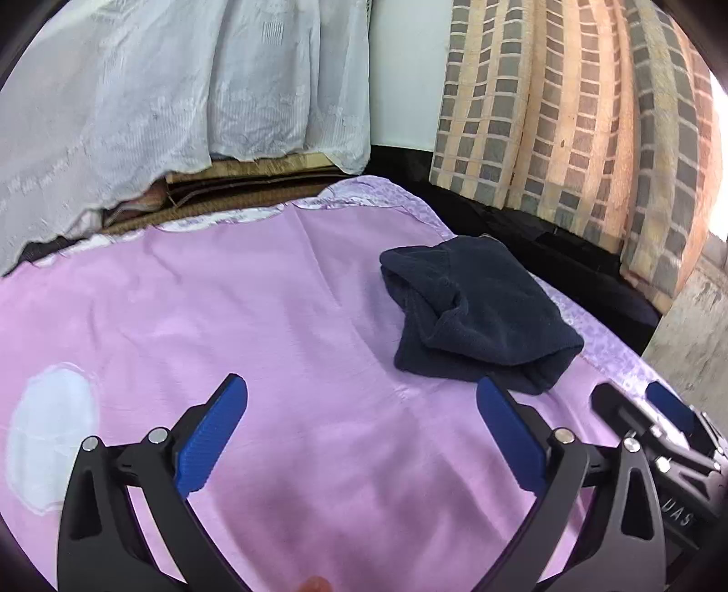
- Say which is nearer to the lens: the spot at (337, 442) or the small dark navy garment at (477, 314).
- The spot at (337, 442).
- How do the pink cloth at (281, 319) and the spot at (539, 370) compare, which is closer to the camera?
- The spot at (539, 370).
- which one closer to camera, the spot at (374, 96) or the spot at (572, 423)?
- The spot at (572, 423).
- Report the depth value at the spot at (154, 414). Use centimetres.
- 14.8 cm.
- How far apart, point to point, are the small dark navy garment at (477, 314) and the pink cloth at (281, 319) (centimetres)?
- 17.8 cm.
